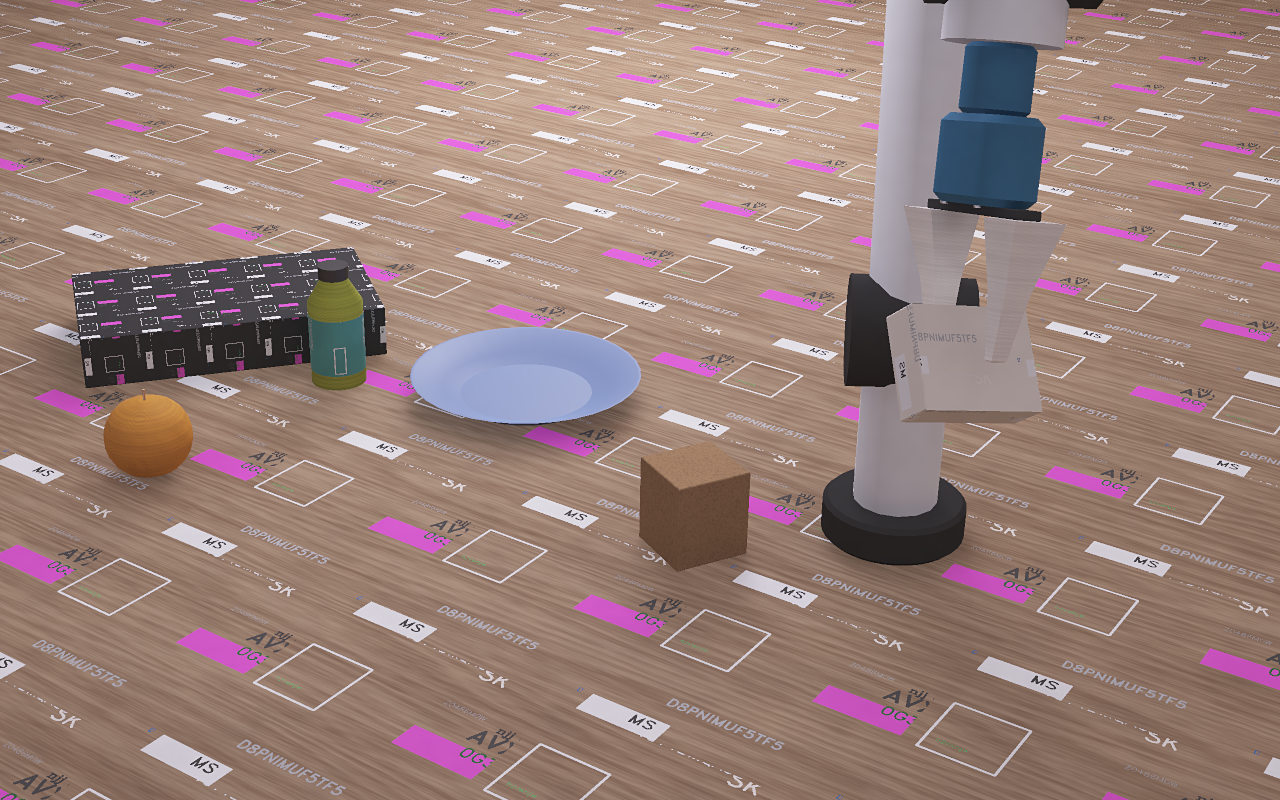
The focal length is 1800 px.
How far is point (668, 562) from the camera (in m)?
1.509
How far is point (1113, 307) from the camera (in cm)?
204.0
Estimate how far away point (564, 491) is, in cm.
162.2
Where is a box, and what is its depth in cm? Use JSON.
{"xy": [208, 316], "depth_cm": 183.3}
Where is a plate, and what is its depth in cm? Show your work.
Position in the image: (525, 375)
Endpoints: (410, 376), (640, 376)
Size in pixels = 640 − 410 = 230 px
True size ≈ 22.9 cm
Depth = focal length × true size ÷ size in pixels = 1800 × 22.9 ÷ 230 = 179.2 cm
